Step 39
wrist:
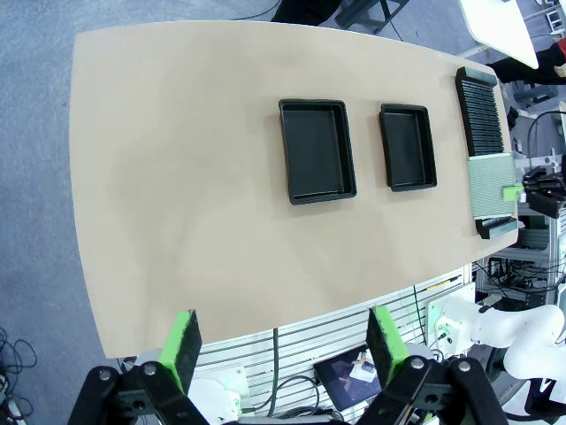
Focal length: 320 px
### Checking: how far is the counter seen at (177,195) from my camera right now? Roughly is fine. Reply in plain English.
The camera sees the counter seen at (177,195) at a depth of 514 mm.

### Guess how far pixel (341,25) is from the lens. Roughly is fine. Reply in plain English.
As far as I can tell, pixel (341,25) is 1621 mm from the camera.

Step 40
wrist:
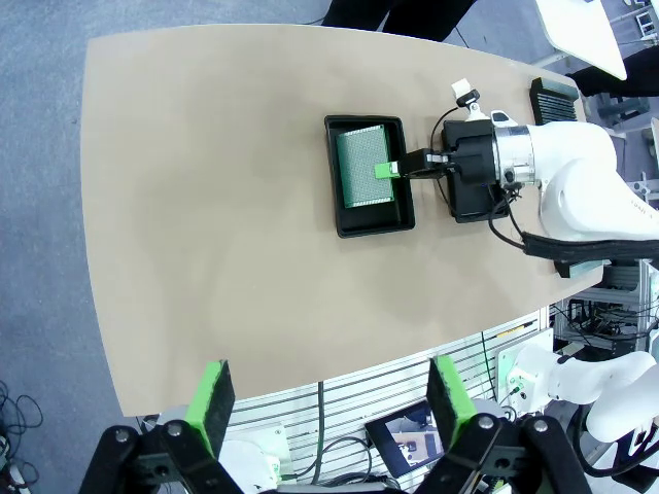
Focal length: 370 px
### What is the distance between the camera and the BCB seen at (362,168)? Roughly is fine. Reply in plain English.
The z-distance from the camera to the BCB seen at (362,168) is 564 mm.

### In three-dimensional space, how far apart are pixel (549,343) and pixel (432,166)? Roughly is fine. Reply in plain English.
Measured in 3D, the distance from pixel (549,343) to pixel (432,166) is 808 mm.

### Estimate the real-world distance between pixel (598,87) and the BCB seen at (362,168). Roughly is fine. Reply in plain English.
The distance separating pixel (598,87) and the BCB seen at (362,168) is roughly 2455 mm.

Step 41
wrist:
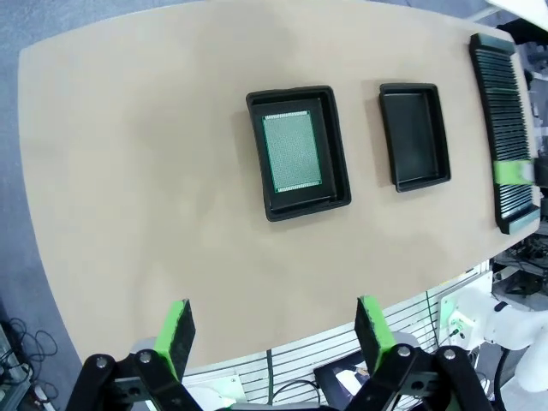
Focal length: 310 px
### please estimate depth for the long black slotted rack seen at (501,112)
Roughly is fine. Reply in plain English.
In camera coordinates, the long black slotted rack seen at (501,112) has a depth of 572 mm.

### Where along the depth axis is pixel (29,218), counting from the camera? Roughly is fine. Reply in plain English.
The picture puts pixel (29,218) at a depth of 1101 mm.

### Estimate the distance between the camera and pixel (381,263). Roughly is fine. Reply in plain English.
From the viewpoint of this photo, pixel (381,263) is 540 mm away.

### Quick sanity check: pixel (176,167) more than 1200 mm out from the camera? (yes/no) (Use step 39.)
no

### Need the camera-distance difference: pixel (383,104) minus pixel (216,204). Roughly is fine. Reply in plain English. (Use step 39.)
Taking pixel (216,204) as the reference, pixel (383,104) is farther away by 85 mm.

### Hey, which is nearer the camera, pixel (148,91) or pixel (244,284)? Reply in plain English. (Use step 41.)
Measured from the camera, the closer of pixel (148,91) and pixel (244,284) is pixel (148,91).

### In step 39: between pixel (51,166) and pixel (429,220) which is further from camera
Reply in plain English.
Between pixel (51,166) and pixel (429,220), the more distant from the lens is pixel (51,166).

